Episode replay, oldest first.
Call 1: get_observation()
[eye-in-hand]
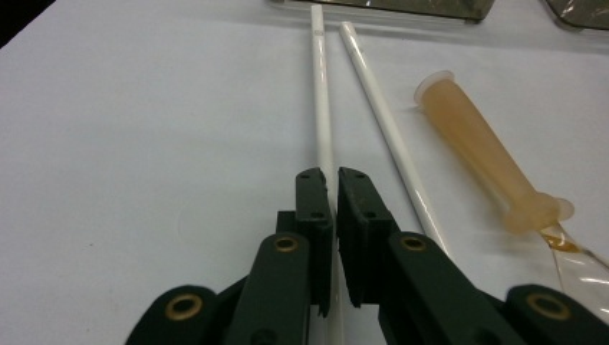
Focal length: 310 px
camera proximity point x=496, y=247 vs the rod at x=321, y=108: point x=496, y=247
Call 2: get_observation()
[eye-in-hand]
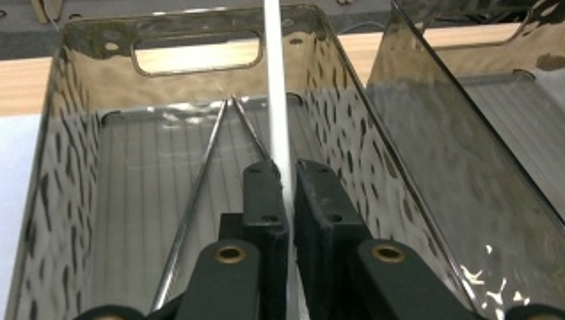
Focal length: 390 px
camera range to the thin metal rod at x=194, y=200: 23.2 cm
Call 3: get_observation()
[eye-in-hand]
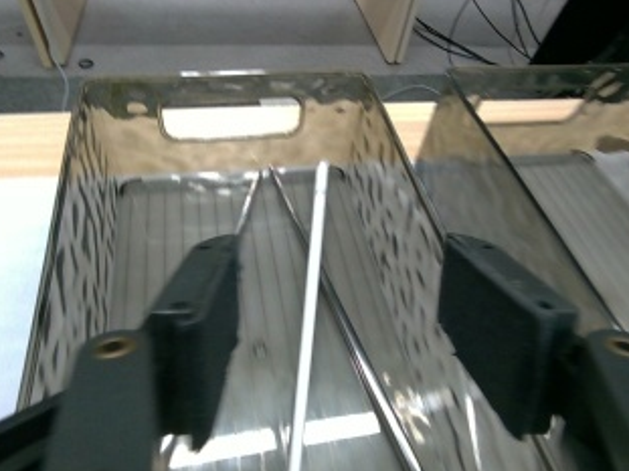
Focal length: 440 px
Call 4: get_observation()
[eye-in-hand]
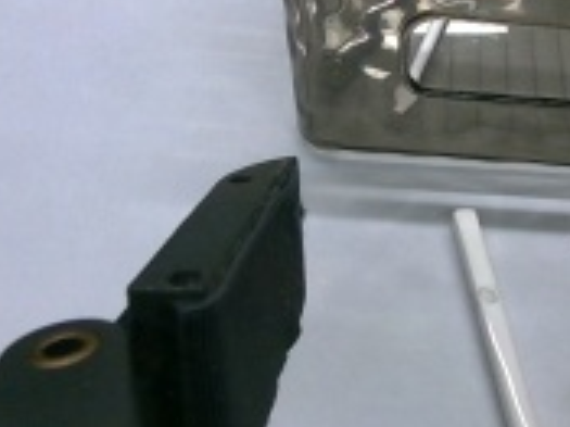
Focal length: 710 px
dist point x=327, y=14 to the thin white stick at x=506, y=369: 10.6 cm
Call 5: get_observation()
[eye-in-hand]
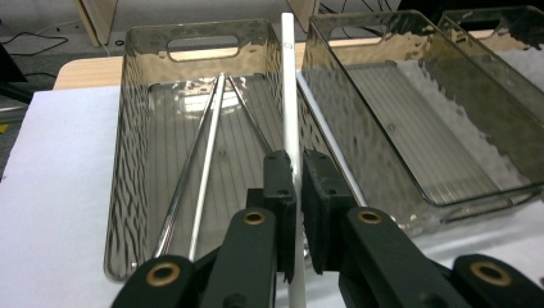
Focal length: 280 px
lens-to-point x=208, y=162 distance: 27.9 cm
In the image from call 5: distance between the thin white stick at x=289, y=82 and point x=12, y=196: 28.2 cm
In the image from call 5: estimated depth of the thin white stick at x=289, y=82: 12.9 cm
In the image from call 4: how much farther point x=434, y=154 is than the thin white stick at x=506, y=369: 3.9 cm
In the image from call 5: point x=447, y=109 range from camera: 33.9 cm
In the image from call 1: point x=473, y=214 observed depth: 12.6 cm
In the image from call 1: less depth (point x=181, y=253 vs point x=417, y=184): point x=181, y=253
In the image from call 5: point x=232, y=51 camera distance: 35.5 cm
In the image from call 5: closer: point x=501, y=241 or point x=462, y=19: point x=501, y=241
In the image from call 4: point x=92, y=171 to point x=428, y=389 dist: 12.7 cm
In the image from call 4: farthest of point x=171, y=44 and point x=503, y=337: point x=171, y=44
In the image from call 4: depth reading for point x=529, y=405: 17.9 cm
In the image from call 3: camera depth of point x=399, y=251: 22.3 cm
